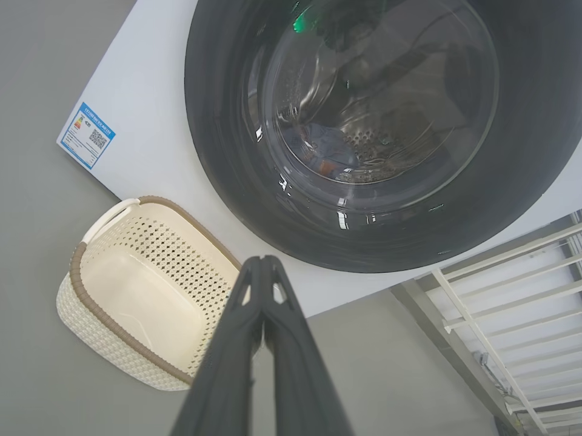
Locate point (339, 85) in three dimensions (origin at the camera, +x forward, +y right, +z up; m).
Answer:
(0.406, 0.068, 0.184)

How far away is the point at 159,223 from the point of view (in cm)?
48.4

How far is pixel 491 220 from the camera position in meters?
0.398

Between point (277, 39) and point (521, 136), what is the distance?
0.312 meters

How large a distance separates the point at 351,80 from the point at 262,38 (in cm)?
13.2

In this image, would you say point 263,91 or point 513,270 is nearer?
point 263,91

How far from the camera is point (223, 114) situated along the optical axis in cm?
38.0

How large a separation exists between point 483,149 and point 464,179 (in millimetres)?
42

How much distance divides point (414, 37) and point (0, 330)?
616 mm

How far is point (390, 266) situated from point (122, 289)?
1.422 feet

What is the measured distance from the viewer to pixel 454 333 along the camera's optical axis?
158.7 cm

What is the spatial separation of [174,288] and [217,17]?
1.480ft

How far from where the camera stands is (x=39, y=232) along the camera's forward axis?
0.404m

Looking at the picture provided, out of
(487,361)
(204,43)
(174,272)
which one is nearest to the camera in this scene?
(204,43)

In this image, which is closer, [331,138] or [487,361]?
[331,138]

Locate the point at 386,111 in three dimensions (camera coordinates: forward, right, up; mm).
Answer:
(409, 132, 147)

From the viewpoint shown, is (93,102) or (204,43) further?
(93,102)

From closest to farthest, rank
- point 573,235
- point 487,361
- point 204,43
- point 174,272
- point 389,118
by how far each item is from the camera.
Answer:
1. point 204,43
2. point 389,118
3. point 174,272
4. point 573,235
5. point 487,361

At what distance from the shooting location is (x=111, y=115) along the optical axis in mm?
428

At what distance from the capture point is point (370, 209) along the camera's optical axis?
452mm

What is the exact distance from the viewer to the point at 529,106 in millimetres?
332

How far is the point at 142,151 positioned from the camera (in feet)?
1.496

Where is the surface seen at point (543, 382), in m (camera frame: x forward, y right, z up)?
(1.653, 1.395, -0.910)
